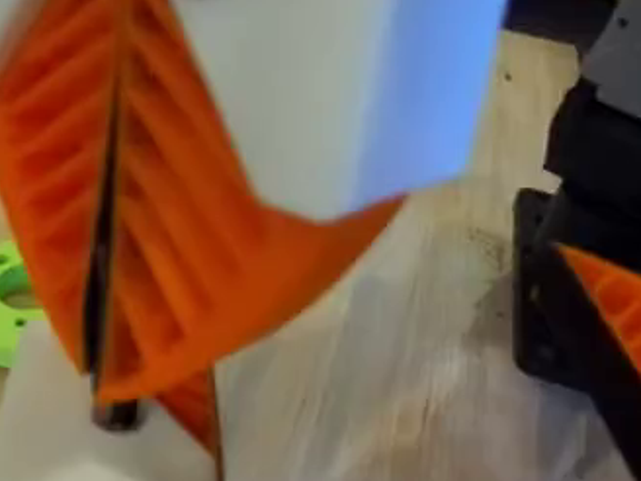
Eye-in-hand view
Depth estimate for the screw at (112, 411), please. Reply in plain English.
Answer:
It's about 13.3 centimeters away.
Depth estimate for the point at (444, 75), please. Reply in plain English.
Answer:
It's about 9.5 centimeters away.
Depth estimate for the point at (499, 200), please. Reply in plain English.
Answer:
It's about 57.7 centimeters away.
